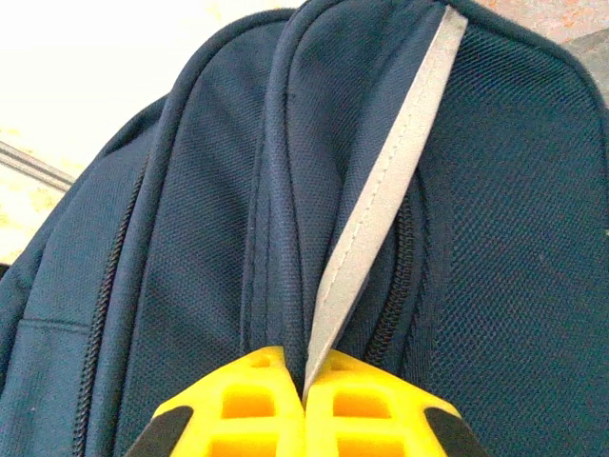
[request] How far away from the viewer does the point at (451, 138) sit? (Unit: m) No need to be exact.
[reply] I'd estimate 0.12 meters.
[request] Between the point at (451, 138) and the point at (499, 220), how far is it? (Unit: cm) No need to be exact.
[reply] Roughly 3 centimeters in a straight line.
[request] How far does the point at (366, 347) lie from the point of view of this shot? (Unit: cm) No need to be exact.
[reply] Roughly 10 centimeters from the viewpoint.
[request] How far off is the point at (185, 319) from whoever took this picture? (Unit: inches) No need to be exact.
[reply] 4 inches or so.
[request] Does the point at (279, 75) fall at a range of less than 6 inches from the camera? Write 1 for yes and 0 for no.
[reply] 1
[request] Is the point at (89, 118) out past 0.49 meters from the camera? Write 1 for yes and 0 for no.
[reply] 1
